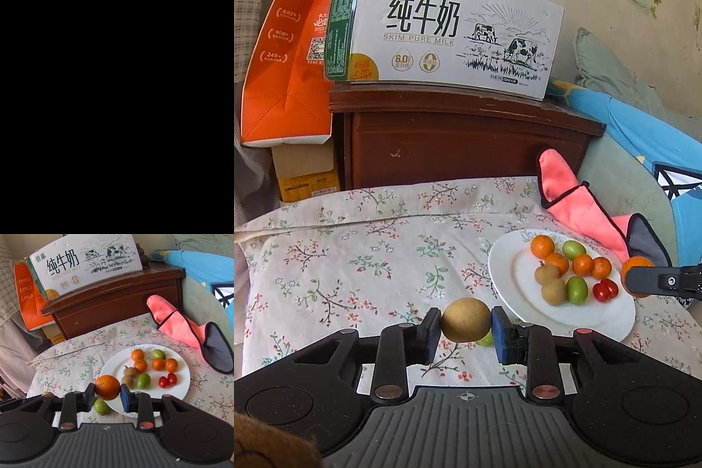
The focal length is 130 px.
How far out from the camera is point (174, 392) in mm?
241

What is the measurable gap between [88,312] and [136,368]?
24.8 cm

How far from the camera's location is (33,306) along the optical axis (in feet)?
1.586

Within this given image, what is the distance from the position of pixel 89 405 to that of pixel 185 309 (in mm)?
468

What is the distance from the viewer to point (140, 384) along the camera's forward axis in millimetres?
259

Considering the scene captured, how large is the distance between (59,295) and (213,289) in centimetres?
47.0

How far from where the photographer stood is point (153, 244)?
504 mm

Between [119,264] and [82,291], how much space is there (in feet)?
0.507

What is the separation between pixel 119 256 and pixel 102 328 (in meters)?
0.252

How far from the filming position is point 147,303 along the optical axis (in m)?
0.398

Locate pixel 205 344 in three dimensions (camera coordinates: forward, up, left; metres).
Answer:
(0.299, 0.020, -0.236)

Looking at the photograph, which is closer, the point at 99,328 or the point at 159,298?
the point at 159,298

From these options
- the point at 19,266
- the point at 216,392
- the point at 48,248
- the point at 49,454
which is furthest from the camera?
the point at 19,266

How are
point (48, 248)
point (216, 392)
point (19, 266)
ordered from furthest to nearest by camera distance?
point (19, 266) → point (48, 248) → point (216, 392)

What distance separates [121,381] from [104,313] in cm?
24.7

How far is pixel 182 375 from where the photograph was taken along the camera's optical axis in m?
0.262

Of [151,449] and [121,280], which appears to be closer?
[151,449]

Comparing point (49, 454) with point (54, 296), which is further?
point (54, 296)

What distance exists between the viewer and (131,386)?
0.269 meters

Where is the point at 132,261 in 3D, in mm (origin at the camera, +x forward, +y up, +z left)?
(368, 294, -58)

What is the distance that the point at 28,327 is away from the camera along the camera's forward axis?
51.0cm

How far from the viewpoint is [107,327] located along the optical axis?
43.1 cm

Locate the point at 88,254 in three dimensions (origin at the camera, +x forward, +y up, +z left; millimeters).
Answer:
(340, 309, 85)
